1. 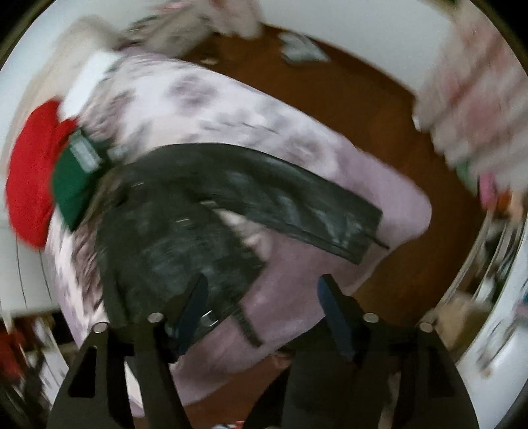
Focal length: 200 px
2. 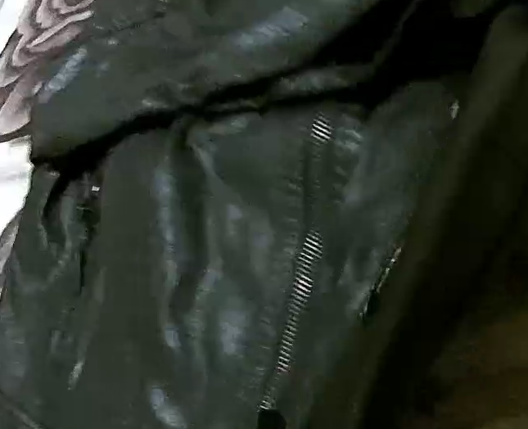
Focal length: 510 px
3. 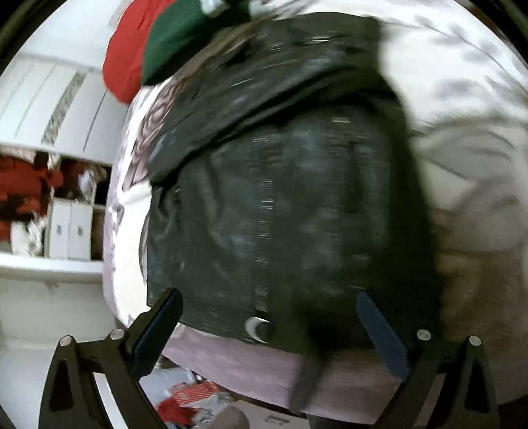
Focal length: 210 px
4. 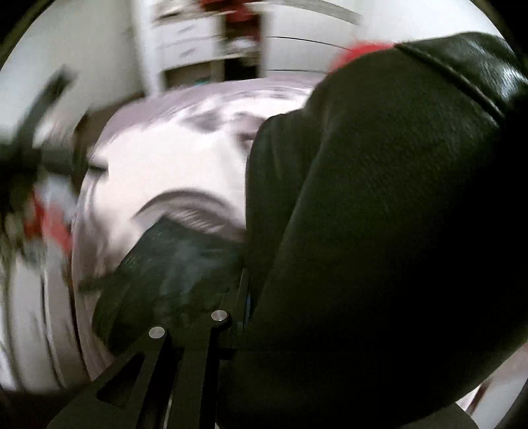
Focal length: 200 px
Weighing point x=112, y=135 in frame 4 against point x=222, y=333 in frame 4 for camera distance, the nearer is point x=222, y=333 in frame 4.
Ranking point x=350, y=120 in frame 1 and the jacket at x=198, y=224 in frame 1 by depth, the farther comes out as point x=350, y=120 in frame 1.
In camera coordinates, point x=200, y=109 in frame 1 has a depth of 19.5 inches.
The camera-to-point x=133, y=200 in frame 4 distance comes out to 16.0 inches.
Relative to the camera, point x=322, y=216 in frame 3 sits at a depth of 7.3 inches.
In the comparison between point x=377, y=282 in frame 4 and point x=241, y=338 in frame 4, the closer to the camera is point x=377, y=282 in frame 4.
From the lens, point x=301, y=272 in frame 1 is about 16.3 inches away.
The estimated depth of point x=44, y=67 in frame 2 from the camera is 19.3 inches.
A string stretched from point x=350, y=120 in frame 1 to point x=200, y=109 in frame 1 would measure 27.7 inches.
